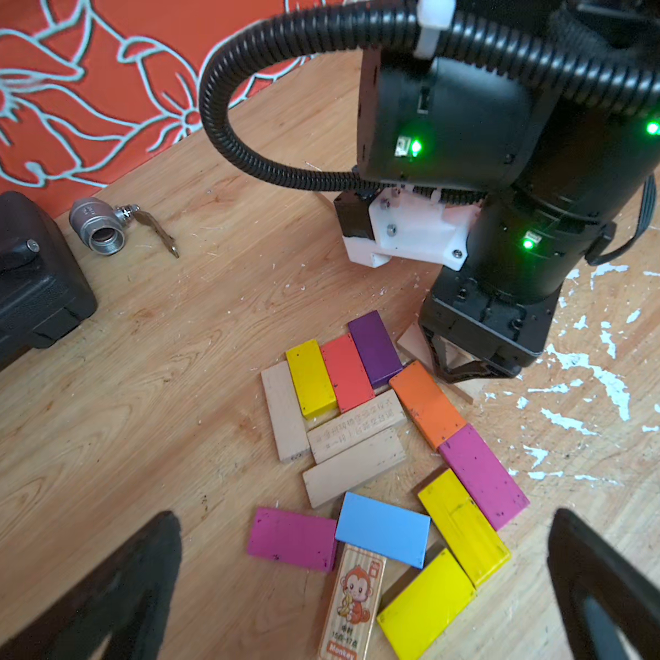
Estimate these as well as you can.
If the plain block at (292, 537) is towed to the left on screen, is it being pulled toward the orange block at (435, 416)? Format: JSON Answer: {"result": "no"}
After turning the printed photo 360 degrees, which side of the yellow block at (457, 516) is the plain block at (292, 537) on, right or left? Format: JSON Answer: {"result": "left"}
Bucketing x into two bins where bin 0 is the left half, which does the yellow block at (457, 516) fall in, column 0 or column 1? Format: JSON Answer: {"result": "column 1"}
